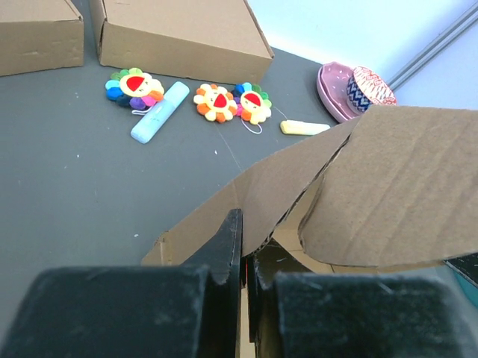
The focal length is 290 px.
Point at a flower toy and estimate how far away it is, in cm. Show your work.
Location: (216, 104)
Opposite edges: (198, 89), (232, 118)
Size in pixels = √((232 − 198)² + (118 − 89)²) = 45 px
Physical size ≈ 6.4 cm
Distance = focal length × physical size ÷ size in pixels = 290 × 6.4 ÷ 45 = 41.2 cm
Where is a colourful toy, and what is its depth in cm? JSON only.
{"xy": [255, 104], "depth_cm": 46.7}
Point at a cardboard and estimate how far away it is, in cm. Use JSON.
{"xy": [211, 41], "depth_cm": 42.2}
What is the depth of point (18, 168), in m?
0.28
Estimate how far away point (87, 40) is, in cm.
39.4
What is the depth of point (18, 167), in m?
0.28
